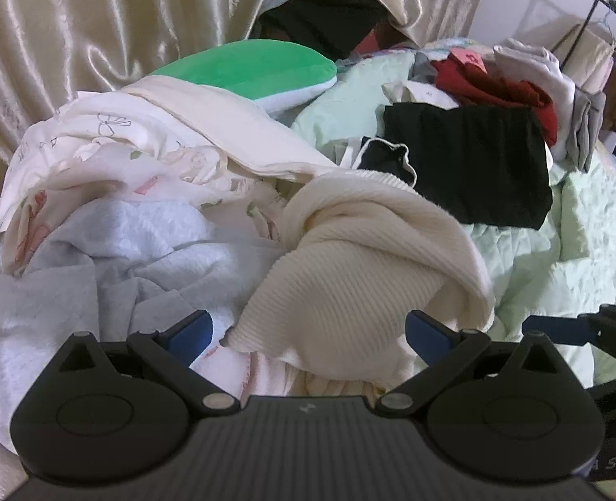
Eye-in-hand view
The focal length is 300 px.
Is the pale grey garment at (79, 275) more than 3 inches from where the picture was taken?

Yes.

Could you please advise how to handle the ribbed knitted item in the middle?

Please grasp a thick fold gently and lift it slowly, so that the knit does not stretch or snag.

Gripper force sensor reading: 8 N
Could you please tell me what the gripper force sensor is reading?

It reads 8 N.

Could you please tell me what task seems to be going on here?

The gripper appears to be sorting or picking up items from a pile of clothes and fabrics.

How far from the camera would you say the cream ribbed sweater at (356, 275) is, in inches?

Its depth is about 8.1 inches.

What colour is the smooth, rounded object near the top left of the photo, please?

It is mostly bright green, with a paler underside.

Say the depth of the spot at (111, 153). Answer in inches.

Roughly 6.7 inches from the viewpoint.

How far is it from the pale green quilt at (547, 251) over to the spot at pixel (307, 90), in inches?

18.4 inches or so.

